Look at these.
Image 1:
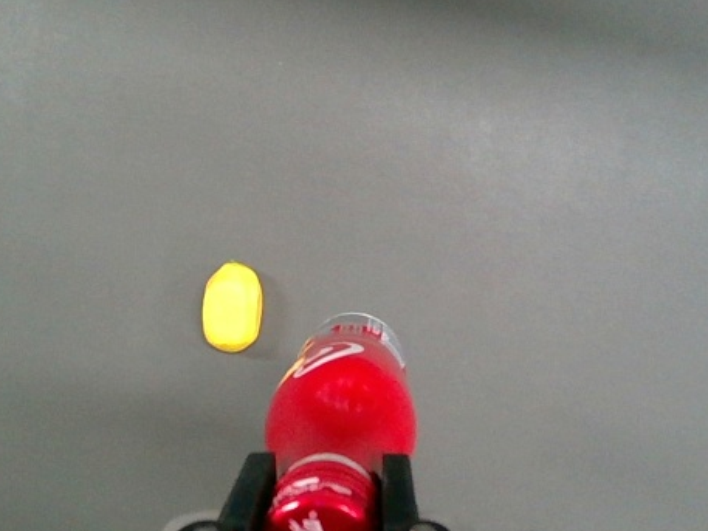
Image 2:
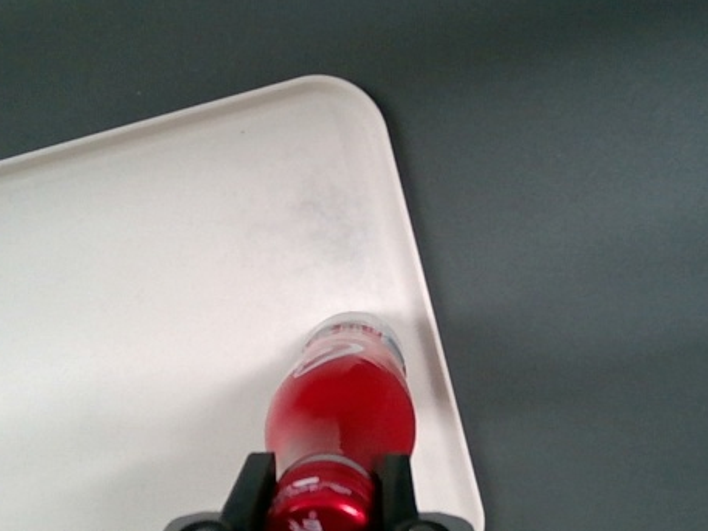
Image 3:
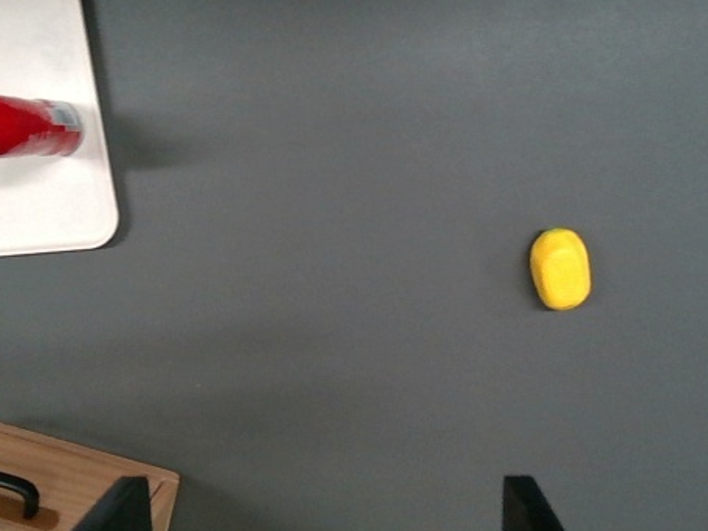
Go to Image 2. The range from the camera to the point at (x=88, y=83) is 29.9 centimetres.
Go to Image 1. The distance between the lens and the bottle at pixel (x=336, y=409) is 16.8 centimetres.
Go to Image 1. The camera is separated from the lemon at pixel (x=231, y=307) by 52.2 centimetres.
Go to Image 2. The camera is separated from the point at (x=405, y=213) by 29.4 centimetres.
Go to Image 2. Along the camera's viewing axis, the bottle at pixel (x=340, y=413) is 17.0 centimetres out.
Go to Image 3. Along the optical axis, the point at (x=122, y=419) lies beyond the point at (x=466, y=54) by 9.6 centimetres.
